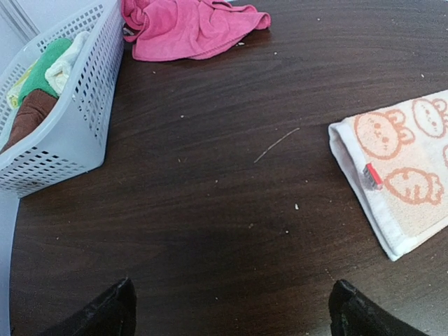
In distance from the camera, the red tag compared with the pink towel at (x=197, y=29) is closer.
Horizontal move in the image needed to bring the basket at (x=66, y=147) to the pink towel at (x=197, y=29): right.
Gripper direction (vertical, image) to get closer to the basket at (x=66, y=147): up.
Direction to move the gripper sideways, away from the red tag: left.
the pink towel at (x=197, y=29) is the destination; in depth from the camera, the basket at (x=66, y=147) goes farther
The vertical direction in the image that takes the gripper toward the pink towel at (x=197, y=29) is up.
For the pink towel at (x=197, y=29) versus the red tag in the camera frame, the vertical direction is up.
